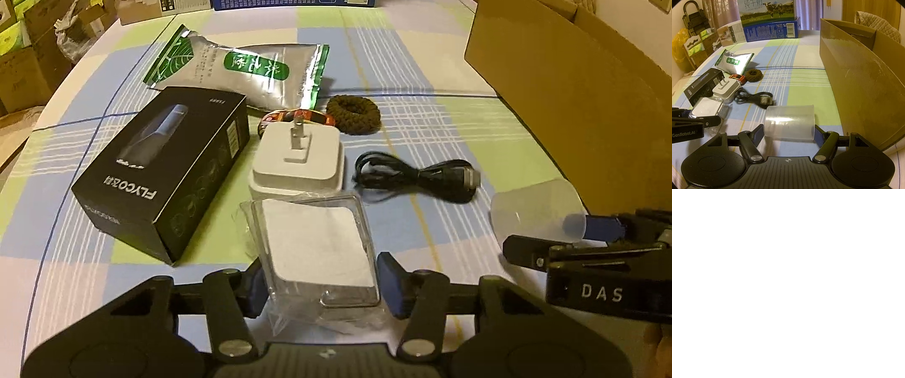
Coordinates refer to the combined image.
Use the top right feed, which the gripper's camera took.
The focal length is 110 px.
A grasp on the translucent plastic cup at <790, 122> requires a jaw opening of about 44 millimeters.
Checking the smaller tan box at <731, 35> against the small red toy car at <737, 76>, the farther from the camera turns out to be the smaller tan box.
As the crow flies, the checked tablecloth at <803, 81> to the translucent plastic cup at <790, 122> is 143 millimeters.
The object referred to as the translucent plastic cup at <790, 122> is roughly 64 millimeters long.
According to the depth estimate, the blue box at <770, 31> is 445 millimeters from the camera.
